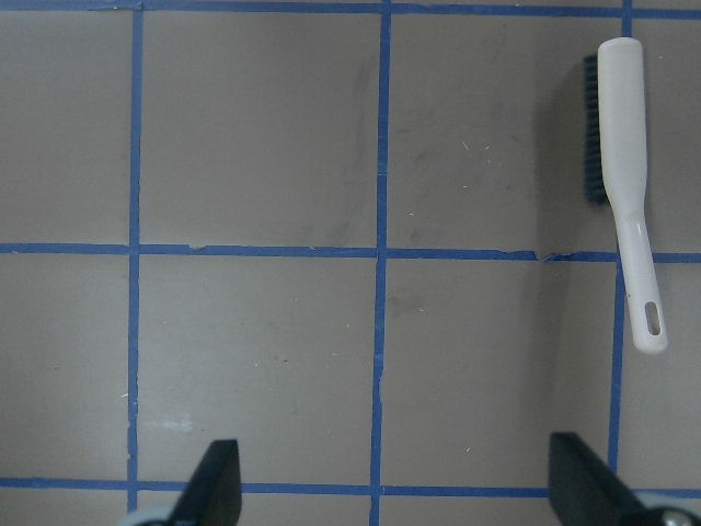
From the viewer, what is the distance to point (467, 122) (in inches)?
19.51

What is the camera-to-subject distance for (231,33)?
1.613 ft

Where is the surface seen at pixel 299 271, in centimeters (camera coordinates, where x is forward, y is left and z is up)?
(50.2, 5.2, -0.6)

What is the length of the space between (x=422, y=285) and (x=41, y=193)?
38.6cm

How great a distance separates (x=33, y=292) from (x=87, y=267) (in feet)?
0.20

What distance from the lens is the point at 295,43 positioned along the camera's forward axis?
1.615 feet

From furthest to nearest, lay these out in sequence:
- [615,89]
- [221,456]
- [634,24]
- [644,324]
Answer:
1. [634,24]
2. [615,89]
3. [644,324]
4. [221,456]

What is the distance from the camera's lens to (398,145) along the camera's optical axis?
1.630 feet

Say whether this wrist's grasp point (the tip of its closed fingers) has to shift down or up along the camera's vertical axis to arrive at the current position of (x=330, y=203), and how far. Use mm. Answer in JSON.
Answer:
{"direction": "up", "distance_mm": 118}

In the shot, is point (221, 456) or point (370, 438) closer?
point (221, 456)

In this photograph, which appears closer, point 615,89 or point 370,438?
point 615,89

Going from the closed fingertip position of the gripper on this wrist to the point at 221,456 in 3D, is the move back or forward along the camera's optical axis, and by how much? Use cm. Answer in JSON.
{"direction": "back", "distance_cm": 2.7}

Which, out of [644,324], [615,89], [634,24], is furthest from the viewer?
[634,24]

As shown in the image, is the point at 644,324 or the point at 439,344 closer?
the point at 644,324

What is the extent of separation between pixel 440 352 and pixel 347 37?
0.32 meters

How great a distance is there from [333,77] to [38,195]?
31.2 cm

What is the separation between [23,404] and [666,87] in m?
0.71

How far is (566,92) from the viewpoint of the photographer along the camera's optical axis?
49.3 centimetres

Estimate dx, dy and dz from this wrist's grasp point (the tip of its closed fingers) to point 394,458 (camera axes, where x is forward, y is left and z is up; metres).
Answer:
(0.350, -0.031, -0.136)

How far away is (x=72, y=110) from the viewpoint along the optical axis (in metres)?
0.49

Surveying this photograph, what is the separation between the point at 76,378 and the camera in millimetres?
507

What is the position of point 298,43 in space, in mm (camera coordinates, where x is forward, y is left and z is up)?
(492, 52, 215)

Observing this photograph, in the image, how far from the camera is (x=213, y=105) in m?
0.49

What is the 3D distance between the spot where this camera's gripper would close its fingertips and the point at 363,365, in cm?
34.8

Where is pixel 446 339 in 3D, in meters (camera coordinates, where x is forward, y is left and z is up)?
(0.505, -0.094, -0.074)

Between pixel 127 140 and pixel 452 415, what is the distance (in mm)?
420

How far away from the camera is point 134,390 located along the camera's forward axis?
0.51m
